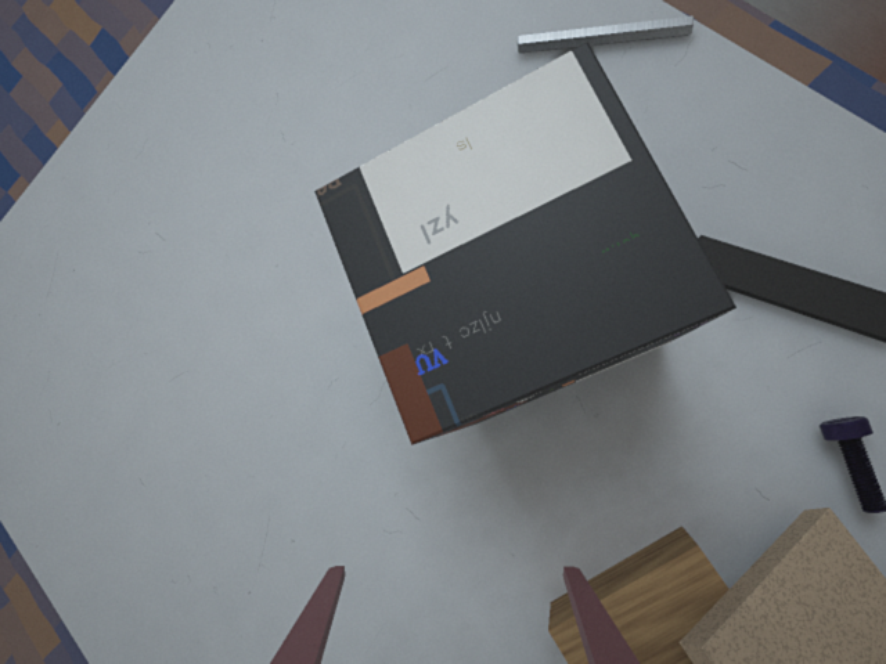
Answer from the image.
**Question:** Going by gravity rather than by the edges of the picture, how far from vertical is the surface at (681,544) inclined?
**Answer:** 0°

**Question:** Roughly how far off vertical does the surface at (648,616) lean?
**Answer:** 90°

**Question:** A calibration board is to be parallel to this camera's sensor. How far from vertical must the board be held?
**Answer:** 74°

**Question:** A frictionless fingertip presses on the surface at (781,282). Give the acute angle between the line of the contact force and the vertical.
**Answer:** 0°

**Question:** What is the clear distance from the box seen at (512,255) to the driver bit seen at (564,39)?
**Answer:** 7 centimetres

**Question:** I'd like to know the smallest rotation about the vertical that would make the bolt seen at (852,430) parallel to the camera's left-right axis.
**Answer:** 77°

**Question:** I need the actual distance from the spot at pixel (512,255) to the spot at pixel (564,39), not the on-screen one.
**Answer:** 16 centimetres

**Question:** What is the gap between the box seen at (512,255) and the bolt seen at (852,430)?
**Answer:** 6 centimetres

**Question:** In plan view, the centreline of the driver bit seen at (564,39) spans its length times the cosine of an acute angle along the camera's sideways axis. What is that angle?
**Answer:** 4°

